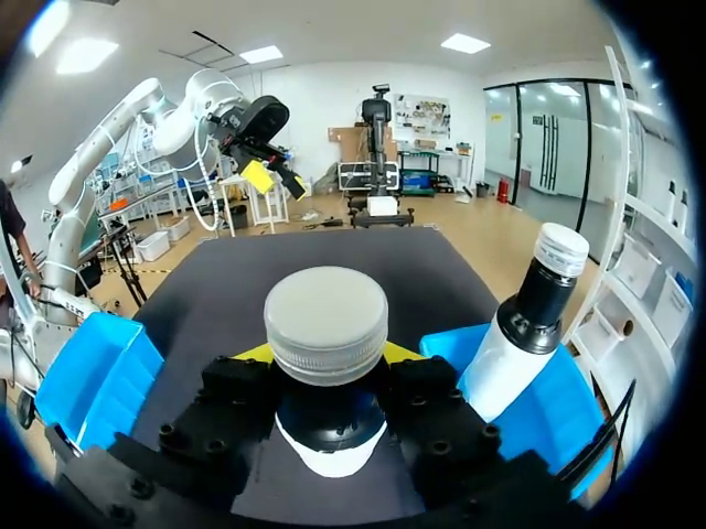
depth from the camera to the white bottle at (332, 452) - 3 inches
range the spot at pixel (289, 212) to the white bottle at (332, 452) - 130 inches
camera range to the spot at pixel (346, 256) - 19 inches
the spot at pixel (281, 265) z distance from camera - 19 inches
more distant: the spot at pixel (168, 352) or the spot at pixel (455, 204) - the spot at pixel (455, 204)
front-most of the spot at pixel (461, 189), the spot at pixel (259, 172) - the spot at pixel (259, 172)
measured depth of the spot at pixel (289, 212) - 127 inches
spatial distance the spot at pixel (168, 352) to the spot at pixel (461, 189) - 183 inches
